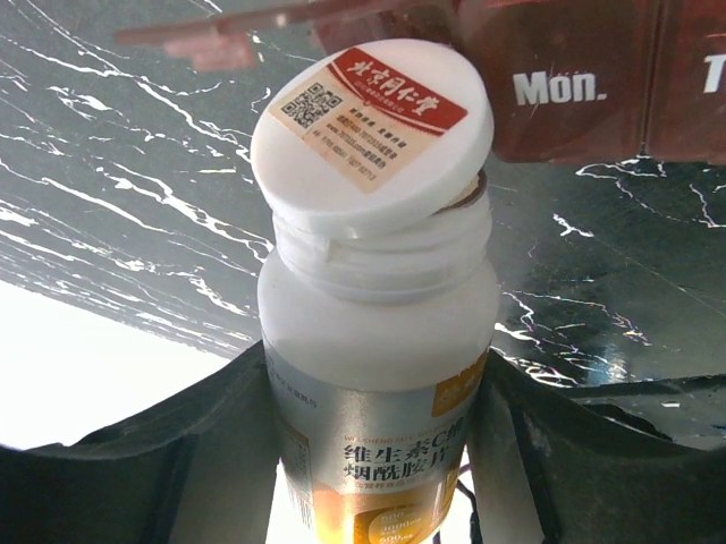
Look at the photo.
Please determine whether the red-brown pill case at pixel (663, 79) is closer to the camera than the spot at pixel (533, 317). Yes.
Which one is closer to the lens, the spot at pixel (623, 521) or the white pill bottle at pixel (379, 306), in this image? Pretty sure it's the spot at pixel (623, 521).
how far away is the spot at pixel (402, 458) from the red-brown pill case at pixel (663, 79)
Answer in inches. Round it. Estimated: 3 inches.
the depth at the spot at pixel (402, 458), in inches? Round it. 4 inches or so.
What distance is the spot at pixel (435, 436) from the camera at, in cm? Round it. Its depth is about 10 centimeters.
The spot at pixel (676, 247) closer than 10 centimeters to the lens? No.
